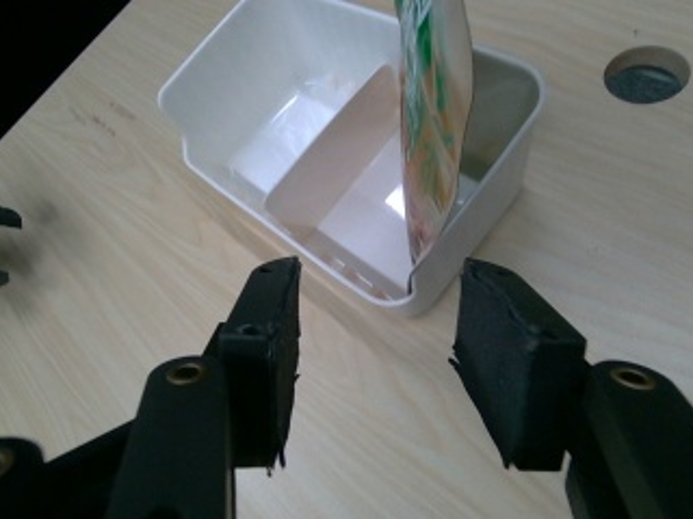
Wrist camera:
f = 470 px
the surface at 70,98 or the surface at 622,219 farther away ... The surface at 70,98
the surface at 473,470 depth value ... 26.1 cm
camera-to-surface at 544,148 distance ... 32.2 cm
